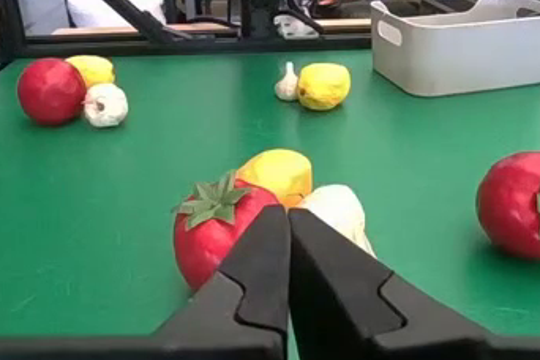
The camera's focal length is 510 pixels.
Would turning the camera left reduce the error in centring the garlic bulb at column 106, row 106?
yes

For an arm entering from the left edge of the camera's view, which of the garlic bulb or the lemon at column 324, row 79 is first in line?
the garlic bulb

